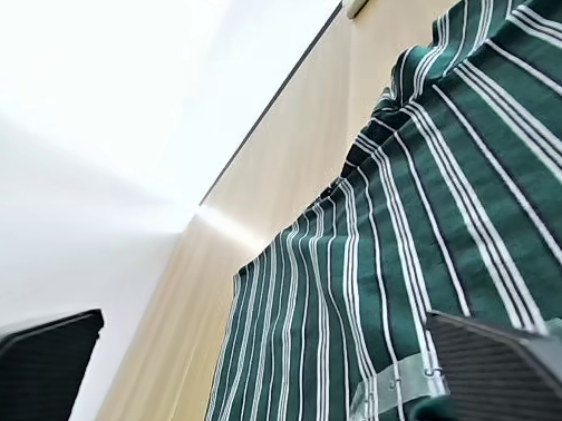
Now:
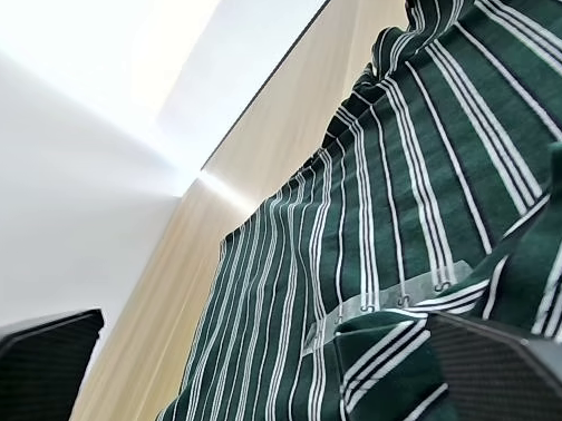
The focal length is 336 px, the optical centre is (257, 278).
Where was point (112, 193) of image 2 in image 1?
[111, 233]
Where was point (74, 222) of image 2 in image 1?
[73, 265]
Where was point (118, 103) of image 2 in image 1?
[115, 145]
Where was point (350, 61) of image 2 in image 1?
[352, 96]
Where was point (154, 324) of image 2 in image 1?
[162, 370]
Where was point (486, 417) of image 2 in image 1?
on the gripper
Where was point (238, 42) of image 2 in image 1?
[231, 82]
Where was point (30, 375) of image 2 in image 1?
on the gripper
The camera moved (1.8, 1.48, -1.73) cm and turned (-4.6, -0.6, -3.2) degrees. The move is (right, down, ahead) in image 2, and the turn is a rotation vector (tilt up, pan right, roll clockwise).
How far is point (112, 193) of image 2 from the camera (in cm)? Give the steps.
In image 1: (111, 233)
Lens distortion: small
Without the rotation = (111, 233) rotated by (4.6, 0.6, 3.2) degrees = (117, 197)
Shift in x = 117 - 112 = 5 px, too small to triangulate
Depth ~ 78.6 cm
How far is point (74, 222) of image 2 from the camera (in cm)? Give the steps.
In image 1: (73, 265)
Lens distortion: small
Without the rotation = (73, 265) rotated by (4.6, 0.6, 3.2) degrees = (78, 228)
Shift in y = 228 - 222 = 6 px, too small to triangulate
Depth ~ 72.3 cm
